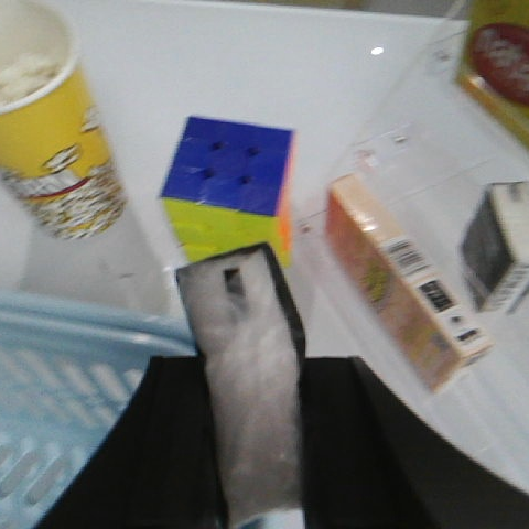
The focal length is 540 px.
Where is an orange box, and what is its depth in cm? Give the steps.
Pixel: (403, 281)
Edges: (328, 198), (461, 367)
Size in the image = sqrt((461 - 328)^2 + (367 - 198)^2) = 215 px
Actual size: about 15.0 cm
Distance = focal length * actual size / size in the image = 540 * 15.0 / 215 = 37.7 cm
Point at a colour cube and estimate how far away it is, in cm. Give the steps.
Pixel: (228, 187)
Edges: (162, 188), (288, 192)
Size in the image = sqrt((288 - 162)^2 + (192 - 188)^2) = 126 px
Actual size: about 9.3 cm
Distance = focal length * actual size / size in the image = 540 * 9.3 / 126 = 39.9 cm
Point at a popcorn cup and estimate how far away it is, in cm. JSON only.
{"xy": [34, 132], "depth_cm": 35.7}
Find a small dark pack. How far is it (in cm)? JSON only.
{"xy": [505, 246], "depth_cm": 30.6}
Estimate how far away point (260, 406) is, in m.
0.10
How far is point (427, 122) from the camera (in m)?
0.54
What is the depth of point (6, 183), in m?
0.41
